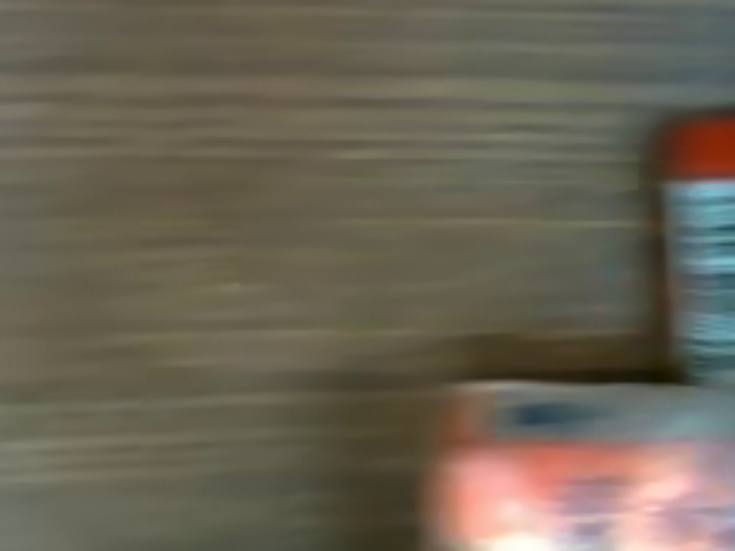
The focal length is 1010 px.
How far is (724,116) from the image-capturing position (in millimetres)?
130

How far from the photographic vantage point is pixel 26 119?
4.50 inches

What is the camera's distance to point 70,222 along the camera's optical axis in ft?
0.387

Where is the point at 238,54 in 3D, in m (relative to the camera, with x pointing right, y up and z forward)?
(-0.015, 0.025, 0.117)

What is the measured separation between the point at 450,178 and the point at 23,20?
0.052 metres

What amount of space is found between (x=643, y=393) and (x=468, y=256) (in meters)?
0.027

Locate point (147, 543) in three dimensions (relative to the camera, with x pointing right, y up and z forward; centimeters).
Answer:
(-2.9, -3.5, 13.0)

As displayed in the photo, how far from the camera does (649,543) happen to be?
111 mm

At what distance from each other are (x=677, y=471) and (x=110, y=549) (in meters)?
0.071

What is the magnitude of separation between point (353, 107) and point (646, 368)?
0.054 meters

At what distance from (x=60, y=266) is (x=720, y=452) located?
0.079m

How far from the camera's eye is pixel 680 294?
133 mm

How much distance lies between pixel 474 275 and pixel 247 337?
0.030 m

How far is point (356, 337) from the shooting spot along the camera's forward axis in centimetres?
12.8

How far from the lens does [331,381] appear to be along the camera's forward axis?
0.423 ft

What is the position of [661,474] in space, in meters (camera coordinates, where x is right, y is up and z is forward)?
(0.033, -0.022, 0.112)

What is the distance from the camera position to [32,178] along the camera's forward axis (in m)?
0.116

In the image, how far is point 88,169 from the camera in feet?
0.384
